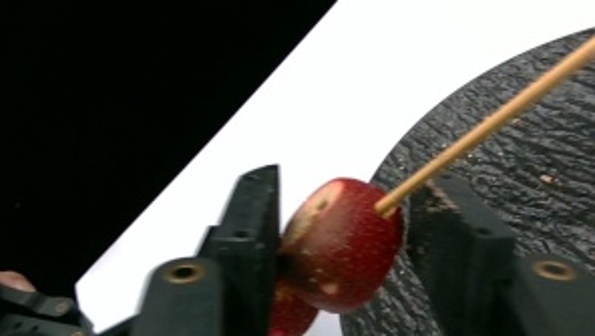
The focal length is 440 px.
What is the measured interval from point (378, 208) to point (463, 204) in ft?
0.061

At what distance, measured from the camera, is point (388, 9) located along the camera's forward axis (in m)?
0.445

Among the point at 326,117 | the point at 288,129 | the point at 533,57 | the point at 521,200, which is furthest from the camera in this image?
the point at 288,129

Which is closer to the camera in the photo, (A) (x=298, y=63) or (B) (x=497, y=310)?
(B) (x=497, y=310)

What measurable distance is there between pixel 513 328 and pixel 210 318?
0.047 meters

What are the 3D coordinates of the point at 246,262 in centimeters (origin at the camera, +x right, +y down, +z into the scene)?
(-0.9, 1.6, 7.6)

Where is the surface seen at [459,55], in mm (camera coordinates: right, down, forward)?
(116, -81, 311)

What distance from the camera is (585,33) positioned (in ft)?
0.681

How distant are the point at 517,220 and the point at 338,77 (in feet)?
0.874

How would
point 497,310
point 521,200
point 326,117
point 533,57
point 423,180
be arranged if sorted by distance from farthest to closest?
1. point 326,117
2. point 533,57
3. point 521,200
4. point 423,180
5. point 497,310

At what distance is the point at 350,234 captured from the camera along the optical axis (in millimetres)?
93

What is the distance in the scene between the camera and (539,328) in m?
0.059

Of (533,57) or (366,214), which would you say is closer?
(366,214)

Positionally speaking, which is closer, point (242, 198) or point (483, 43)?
point (242, 198)

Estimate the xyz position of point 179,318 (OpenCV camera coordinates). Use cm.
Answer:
(-1.6, 2.1, 6.1)

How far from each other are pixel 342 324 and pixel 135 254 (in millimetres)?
323

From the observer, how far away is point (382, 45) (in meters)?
0.402

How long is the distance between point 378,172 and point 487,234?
16.7 centimetres

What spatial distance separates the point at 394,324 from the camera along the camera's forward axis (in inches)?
7.10

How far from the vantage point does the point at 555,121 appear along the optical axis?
0.197 metres

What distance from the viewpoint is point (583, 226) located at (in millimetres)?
161

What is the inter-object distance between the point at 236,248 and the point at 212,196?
361 millimetres

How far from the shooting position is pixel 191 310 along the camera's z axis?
0.062 metres
